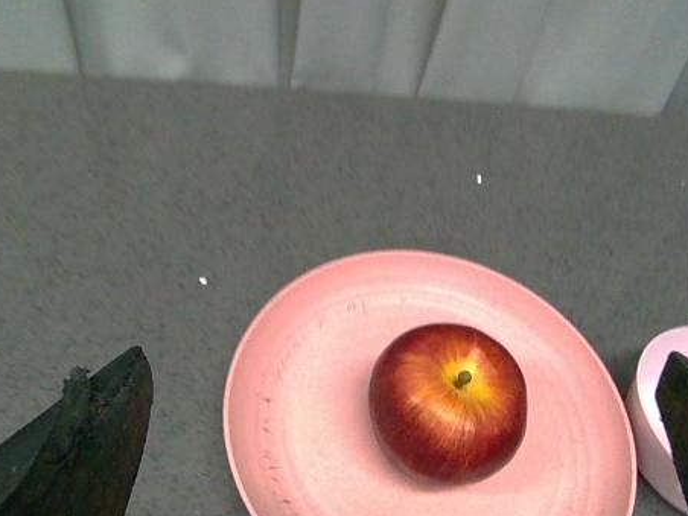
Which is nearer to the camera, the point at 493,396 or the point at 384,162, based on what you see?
the point at 493,396

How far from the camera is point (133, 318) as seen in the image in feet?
1.263

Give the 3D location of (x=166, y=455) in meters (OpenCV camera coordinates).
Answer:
(-0.096, 0.107, 0.326)

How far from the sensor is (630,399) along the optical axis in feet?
1.157

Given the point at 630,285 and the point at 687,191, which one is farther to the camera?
the point at 687,191

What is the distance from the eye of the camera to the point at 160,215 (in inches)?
17.78

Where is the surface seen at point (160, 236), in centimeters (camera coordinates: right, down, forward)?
(-13.2, -1.5, 43.7)

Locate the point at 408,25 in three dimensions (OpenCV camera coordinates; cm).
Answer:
(5.9, -21.2, 55.4)

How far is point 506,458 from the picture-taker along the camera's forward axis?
292mm

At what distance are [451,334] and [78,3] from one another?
451mm

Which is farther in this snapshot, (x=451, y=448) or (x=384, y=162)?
(x=384, y=162)

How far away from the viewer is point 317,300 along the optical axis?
15.19 inches

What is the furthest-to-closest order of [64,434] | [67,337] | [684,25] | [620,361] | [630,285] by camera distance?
[684,25]
[630,285]
[620,361]
[67,337]
[64,434]

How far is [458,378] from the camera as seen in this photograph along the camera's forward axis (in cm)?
29.0

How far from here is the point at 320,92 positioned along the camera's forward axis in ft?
1.930

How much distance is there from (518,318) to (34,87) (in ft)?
1.522

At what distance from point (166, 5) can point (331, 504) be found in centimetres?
43.8

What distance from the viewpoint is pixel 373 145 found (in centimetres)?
53.9

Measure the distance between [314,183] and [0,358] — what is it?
256mm

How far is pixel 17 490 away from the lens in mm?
67

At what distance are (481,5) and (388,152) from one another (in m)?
0.152

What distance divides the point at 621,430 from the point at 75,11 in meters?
0.545

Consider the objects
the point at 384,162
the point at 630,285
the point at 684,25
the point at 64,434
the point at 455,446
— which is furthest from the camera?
the point at 684,25
